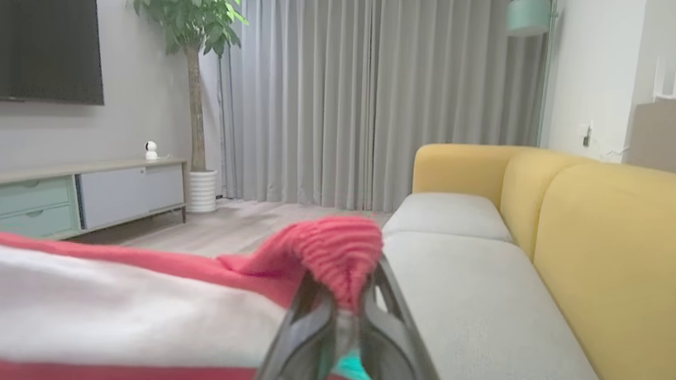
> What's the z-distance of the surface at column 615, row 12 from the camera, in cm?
The surface at column 615, row 12 sits about 187.9 centimeters away.
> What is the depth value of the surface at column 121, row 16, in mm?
The depth is 3015 millimeters.
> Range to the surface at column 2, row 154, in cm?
Maybe 223.8 centimeters.
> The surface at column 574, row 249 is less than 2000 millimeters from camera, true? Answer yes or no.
yes
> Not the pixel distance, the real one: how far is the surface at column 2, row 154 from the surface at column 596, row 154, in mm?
3111 millimeters or so.
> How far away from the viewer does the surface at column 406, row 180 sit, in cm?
Around 385.8 centimeters.
